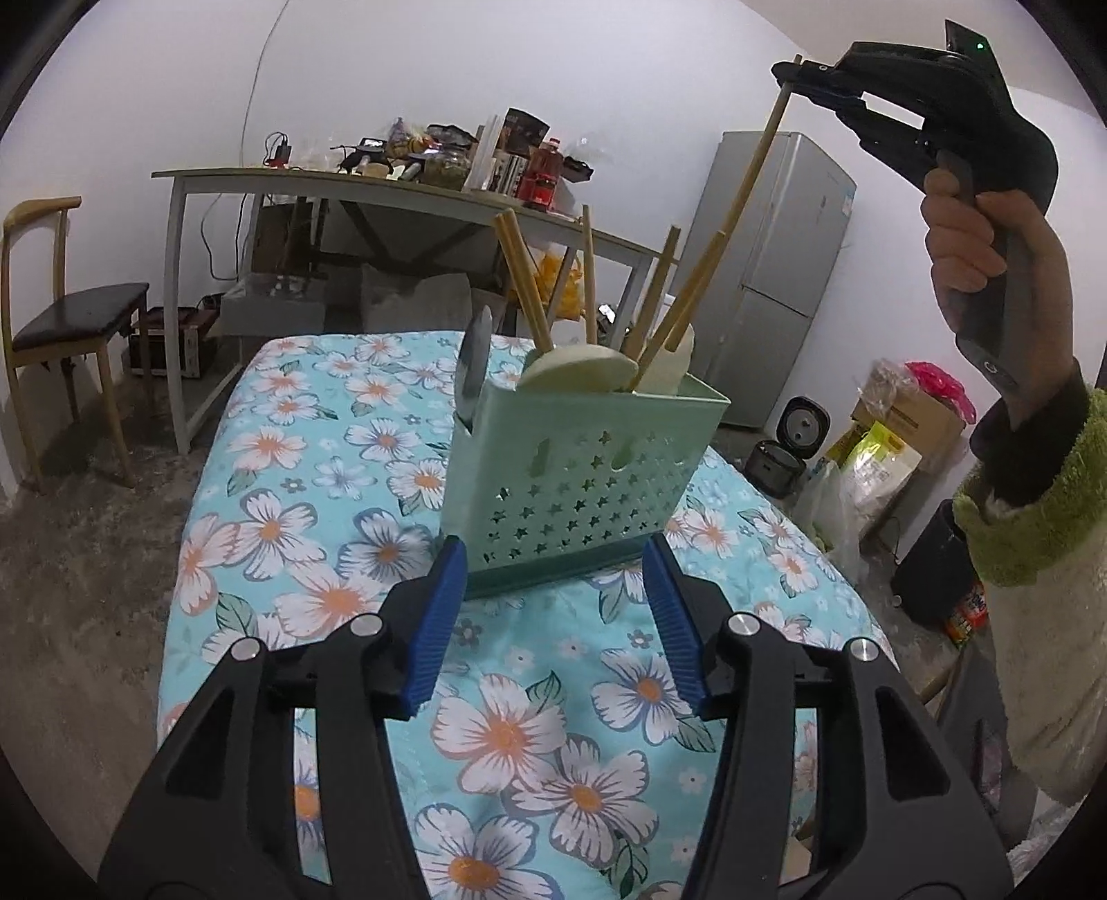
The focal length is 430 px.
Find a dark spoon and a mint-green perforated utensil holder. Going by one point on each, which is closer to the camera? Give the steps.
Dark spoon: pixel (474, 366), depth ≈ 21.4 cm
Mint-green perforated utensil holder: pixel (581, 477), depth ≈ 24.7 cm
Depths: 21.4 < 24.7
Closer: dark spoon
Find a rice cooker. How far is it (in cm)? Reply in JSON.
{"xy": [795, 435], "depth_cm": 174.2}
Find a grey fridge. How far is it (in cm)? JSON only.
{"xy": [782, 276], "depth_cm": 180.2}
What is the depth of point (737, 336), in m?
1.93
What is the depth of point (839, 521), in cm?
115.8
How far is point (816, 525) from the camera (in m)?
1.23
